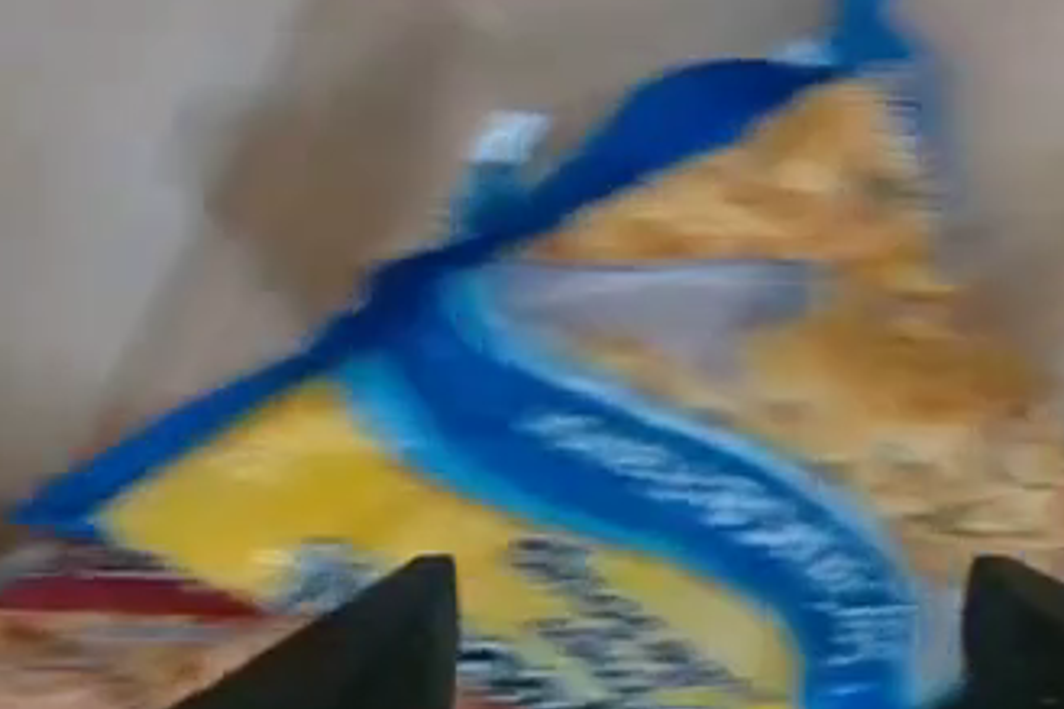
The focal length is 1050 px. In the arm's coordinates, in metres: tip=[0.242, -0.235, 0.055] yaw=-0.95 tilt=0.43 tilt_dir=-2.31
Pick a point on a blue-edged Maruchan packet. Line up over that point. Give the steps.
Blue-edged Maruchan packet: pixel (671, 403)
Where the gripper would land: (687, 445)
Error right in the image ≈ -0.003 m
Error up in the image ≈ 0.007 m
Image right, in the arm's axes = (cos(yaw), sin(yaw)) = (cos(-0.95), sin(-0.95)) = (0.582, -0.813)
Image up, in the arm's axes = (-sin(yaw), cos(yaw)) = (0.813, 0.582)
Move = error right × image right + error up × image up = -0.003 × (0.582, -0.813) + 0.007 × (0.813, 0.582) = (0.004, 0.007) m
Goal = tip + move = (0.242, -0.235) + (0.004, 0.007) = (0.246, -0.228) m
Distance to move = √(0.004² + 0.007²) = 0.008 m
Lined up to begin with (within 0.02 m)? 0.008 < 0.02, so yes
